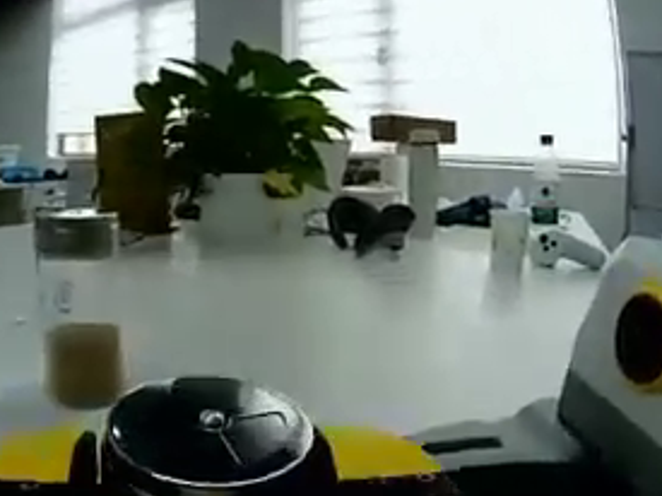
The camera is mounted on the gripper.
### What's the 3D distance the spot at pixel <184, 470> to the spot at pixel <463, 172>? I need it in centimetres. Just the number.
227

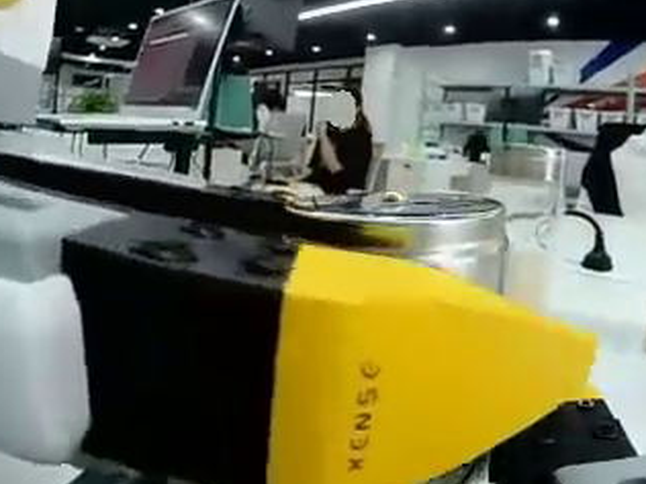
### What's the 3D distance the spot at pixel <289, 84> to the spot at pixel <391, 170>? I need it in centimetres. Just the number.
300

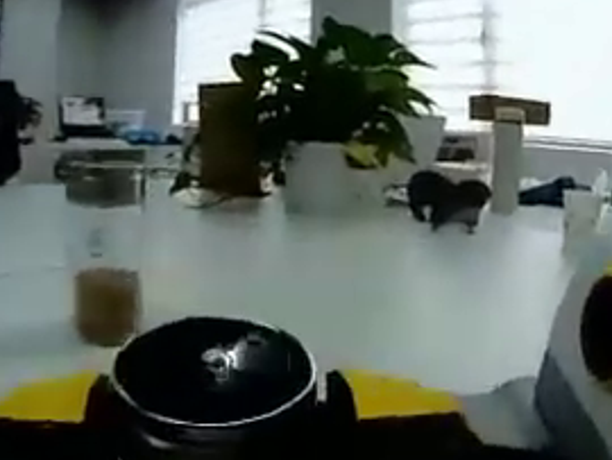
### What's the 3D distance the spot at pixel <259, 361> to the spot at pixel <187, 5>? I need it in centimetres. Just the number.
446

